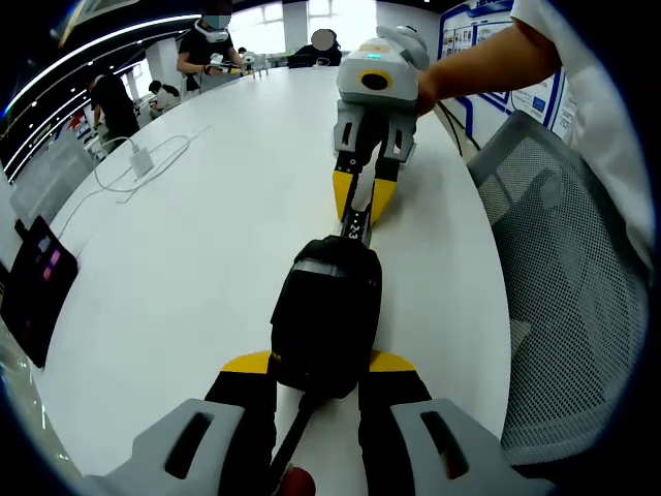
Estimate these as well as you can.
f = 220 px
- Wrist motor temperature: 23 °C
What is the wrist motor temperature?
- The wrist motor temperature is 23 °C.
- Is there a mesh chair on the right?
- Yes, there is a grey mesh chair on the right.
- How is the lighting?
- Bright, with overexposed windows
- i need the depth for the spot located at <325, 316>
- around 7.9 cm
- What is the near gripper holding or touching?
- A black object with a strap
